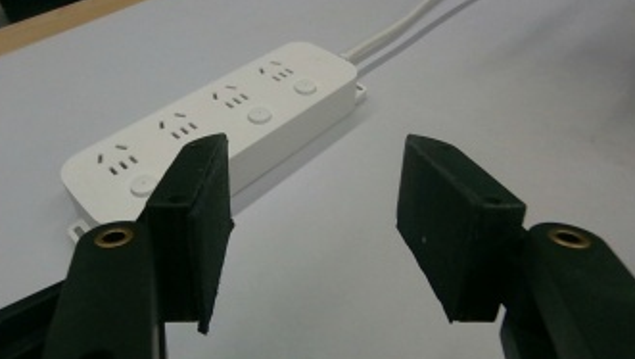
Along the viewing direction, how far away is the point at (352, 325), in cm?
20.4 centimetres, roughly.

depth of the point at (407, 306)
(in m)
Its depth is about 0.213 metres.

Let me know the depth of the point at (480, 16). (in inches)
It's roughly 16.9 inches from the lens.

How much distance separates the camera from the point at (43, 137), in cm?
Approximately 28.8 centimetres.

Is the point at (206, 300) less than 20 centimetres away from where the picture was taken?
Yes.

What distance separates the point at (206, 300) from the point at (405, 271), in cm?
Roughly 16.2 centimetres.

